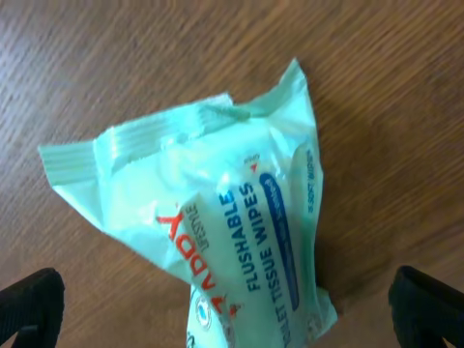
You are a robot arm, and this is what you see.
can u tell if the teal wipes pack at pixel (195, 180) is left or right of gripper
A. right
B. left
B.
